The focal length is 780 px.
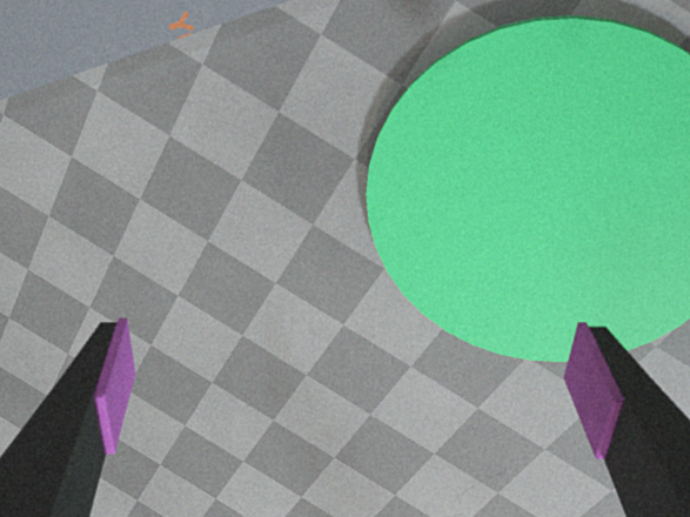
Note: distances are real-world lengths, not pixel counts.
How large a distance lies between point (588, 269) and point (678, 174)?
31 mm

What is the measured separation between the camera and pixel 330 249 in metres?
0.216

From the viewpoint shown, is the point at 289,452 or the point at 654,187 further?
the point at 289,452

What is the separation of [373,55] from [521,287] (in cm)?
7.0

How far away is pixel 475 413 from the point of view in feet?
0.760

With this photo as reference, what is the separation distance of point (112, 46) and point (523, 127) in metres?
0.102

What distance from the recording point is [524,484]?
24.0cm

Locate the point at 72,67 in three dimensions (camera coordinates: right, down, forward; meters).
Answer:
(-0.070, -0.049, 0.195)

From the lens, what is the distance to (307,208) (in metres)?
0.212

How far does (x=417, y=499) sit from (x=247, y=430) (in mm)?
59

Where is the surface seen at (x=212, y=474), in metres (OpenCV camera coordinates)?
(-0.046, 0.075, 0.268)

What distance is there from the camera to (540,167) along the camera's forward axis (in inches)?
7.43

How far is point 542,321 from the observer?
0.683 ft

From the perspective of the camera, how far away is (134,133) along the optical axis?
0.695 ft

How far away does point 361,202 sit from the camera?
20.7 centimetres

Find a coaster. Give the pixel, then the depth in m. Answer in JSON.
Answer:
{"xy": [563, 186], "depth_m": 0.190}

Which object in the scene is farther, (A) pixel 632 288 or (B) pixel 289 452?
(B) pixel 289 452
